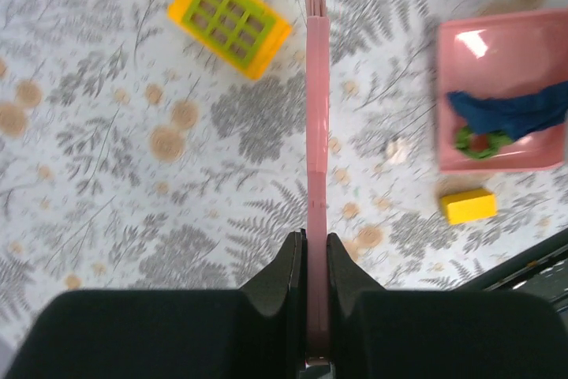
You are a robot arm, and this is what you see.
Is it the pink brush at x=314, y=87 or the yellow-green block at x=469, y=205 that's farther from the camera?
yellow-green block

how wide would u say the yellow-green block at x=469, y=205 is
In cm, please. No need to be exact.
3

length the yellow-green block at x=469, y=205 please
In cm, please. No need to be exact.
5

Please tell me the depth of the pink dustpan at x=509, y=54 as seen from the camera. In cm, please. No need to be exact.
33

